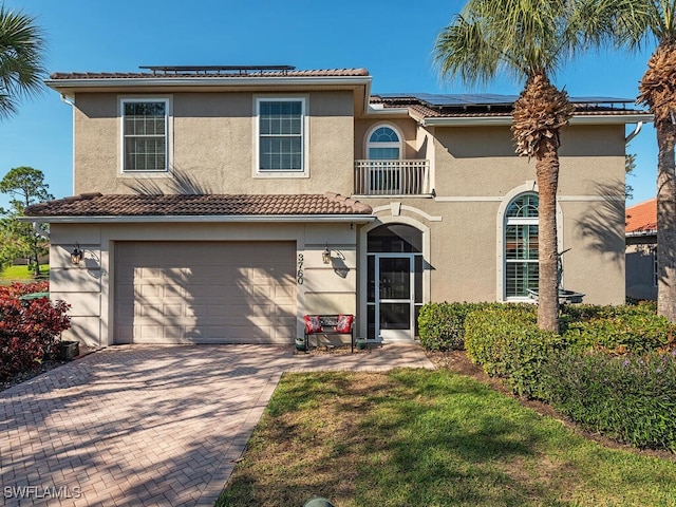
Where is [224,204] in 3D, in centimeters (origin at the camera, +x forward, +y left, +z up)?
(986, 317, 137)

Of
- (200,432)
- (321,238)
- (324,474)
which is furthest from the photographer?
(321,238)

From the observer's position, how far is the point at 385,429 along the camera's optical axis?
5.14 metres

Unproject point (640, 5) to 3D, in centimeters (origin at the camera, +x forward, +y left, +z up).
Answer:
(688, -589, 482)

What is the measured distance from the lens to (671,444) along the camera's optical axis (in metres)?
4.59

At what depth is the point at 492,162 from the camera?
10.5 meters

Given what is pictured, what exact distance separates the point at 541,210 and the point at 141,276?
33.8 ft

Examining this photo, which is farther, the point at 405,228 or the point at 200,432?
the point at 405,228

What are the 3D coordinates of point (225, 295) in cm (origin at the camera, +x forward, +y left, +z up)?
(1016, 324, -120)

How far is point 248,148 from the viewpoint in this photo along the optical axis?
35.1 ft

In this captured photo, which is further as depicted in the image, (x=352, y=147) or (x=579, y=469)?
(x=352, y=147)

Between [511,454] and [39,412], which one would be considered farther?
[39,412]

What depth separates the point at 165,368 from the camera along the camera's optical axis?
813cm

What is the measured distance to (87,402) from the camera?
6242mm

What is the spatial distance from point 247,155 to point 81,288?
593 centimetres

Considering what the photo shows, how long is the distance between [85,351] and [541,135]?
39.5 ft

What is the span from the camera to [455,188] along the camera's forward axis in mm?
10469

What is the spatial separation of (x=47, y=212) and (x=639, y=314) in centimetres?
1498

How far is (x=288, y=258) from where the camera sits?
10.2 meters

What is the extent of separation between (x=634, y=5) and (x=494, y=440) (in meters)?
8.49

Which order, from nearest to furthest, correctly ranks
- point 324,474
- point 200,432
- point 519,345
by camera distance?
point 324,474 < point 200,432 < point 519,345

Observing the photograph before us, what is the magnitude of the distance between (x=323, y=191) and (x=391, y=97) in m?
6.18

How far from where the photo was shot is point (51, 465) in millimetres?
4426
